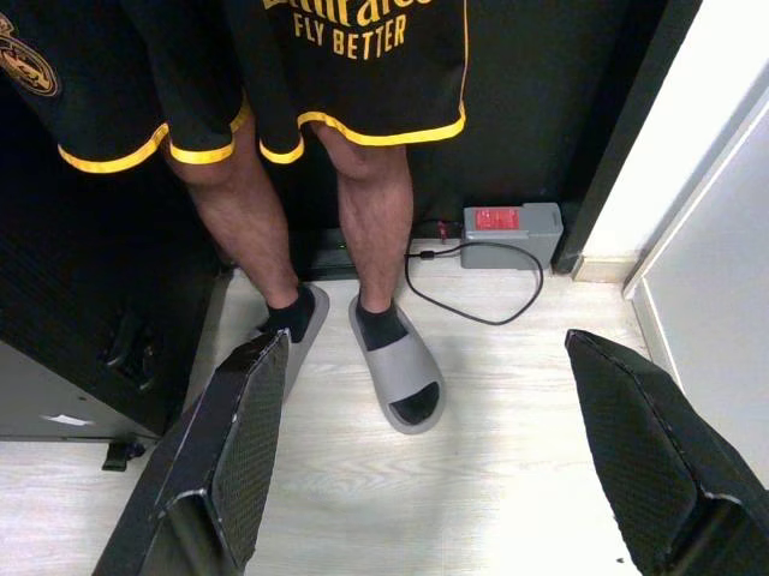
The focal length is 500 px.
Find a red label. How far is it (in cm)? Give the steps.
Location: (489, 219)
Endpoints: (475, 219), (518, 219)
Span in pixels = 518 - 475 = 43 px
True span ≈ 7.5 cm
Depth = focal length × true span / span in pixels = 500 × 7.5 / 43 = 87.2 cm
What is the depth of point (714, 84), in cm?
61.6
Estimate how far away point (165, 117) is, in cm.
41.6
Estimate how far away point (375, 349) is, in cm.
83.4
